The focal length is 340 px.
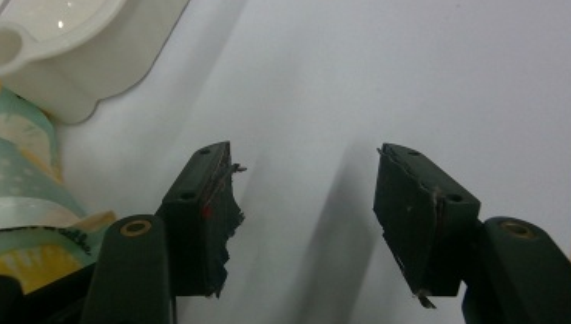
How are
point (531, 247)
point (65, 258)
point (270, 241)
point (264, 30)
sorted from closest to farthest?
point (531, 247)
point (65, 258)
point (270, 241)
point (264, 30)

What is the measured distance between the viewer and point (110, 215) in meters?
0.09

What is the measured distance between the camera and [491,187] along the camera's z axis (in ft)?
0.40

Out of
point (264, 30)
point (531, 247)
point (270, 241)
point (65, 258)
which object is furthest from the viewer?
point (264, 30)

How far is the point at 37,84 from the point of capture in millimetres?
97

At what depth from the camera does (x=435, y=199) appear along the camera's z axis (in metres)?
0.07

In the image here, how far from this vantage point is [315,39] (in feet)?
0.44

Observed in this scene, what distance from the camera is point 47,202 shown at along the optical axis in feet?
0.25

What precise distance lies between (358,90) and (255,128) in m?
0.04

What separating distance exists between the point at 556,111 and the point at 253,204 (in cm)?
11.9

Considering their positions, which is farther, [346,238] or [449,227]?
[346,238]

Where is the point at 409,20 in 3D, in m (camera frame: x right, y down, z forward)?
(0.051, -0.058, 0.138)

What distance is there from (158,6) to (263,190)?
0.07 metres

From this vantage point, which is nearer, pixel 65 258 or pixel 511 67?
pixel 65 258

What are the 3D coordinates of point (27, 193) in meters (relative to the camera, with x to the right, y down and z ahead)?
(-0.060, 0.007, 0.075)

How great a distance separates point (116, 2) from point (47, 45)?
0.02 m

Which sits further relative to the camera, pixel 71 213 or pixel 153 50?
pixel 153 50

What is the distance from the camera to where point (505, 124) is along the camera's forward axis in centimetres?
12.7

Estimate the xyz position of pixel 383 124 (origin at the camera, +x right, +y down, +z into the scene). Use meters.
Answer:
(0.036, -0.014, 0.126)

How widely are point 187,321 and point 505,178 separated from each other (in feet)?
0.40

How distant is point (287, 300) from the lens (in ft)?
0.36

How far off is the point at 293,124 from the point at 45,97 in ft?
0.27

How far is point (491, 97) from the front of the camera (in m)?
0.13
